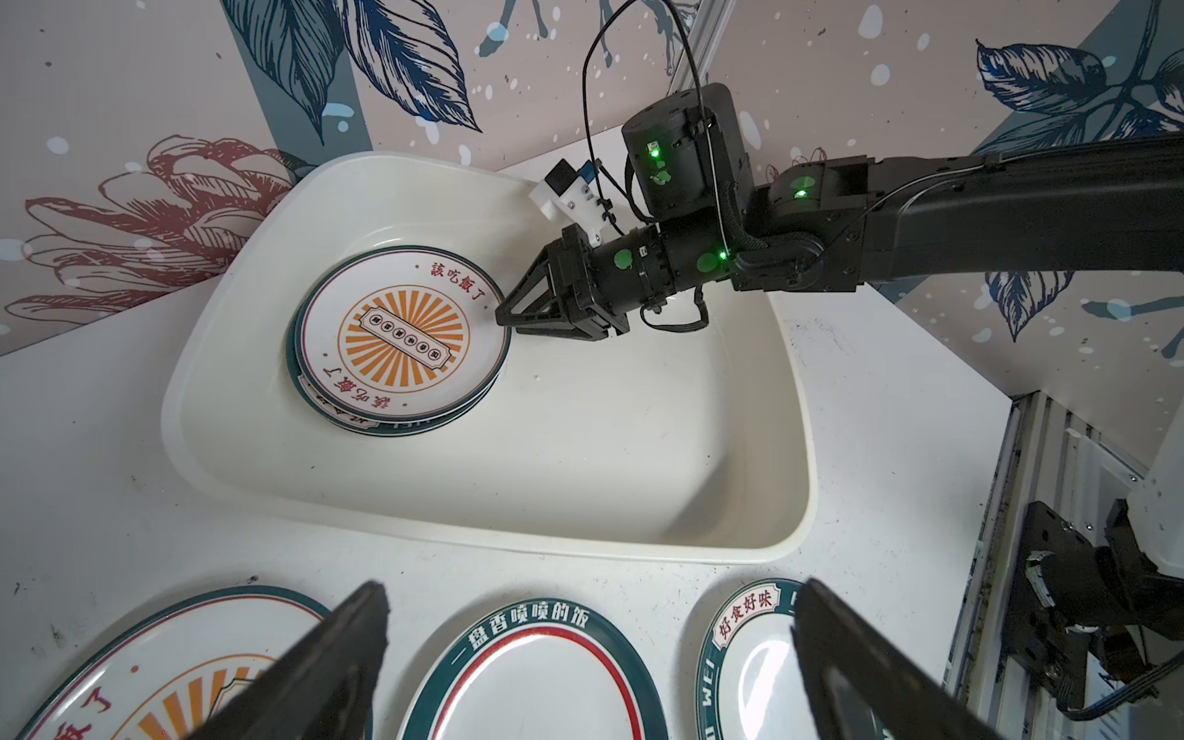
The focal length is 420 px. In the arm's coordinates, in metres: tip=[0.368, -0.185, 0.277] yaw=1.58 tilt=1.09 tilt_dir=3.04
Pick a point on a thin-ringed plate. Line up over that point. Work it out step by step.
Thin-ringed plate: at (540, 671)
Where the gripper would land: (508, 653)
Offset right in the picture: about 0.024 m
Offset up in the picture: about -0.010 m
Picture right, in the arm's axes = (cos(yaw), sin(yaw)) = (cos(1.58), sin(1.58)) = (-0.009, 1.000)
Picture up, in the arm's axes = (-sin(yaw), cos(yaw)) = (-1.000, -0.009)
Move = offset right * picture right + offset up * picture up = 0.024 * (-0.009, 1.000) + (-0.010) * (-1.000, -0.009) = (0.010, 0.024) m
New position = tip + move = (0.368, -0.185) + (0.010, 0.024) = (0.378, -0.161) m
Distance to move = sqrt(0.010^2 + 0.024^2) = 0.026 m
Lined up before the move (within 0.02 m)? 0.026 >= 0.02, so no
